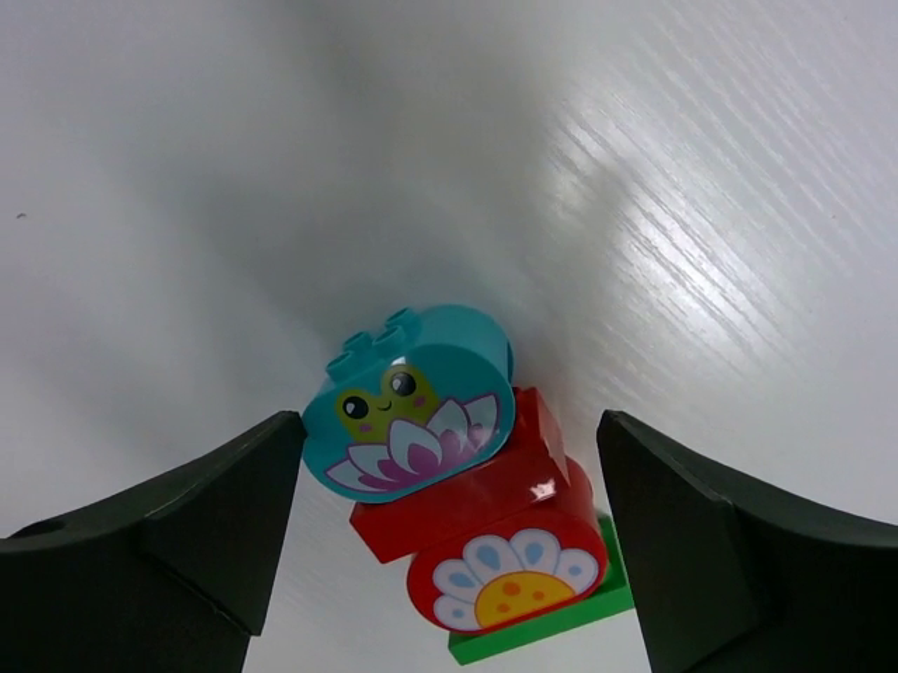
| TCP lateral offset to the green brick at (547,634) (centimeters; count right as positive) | +3 |
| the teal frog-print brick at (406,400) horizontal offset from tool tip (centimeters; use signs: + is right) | -1 |
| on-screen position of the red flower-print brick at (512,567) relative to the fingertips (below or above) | below |
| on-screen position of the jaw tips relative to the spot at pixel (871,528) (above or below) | above |
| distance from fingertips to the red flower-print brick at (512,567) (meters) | 0.05 |
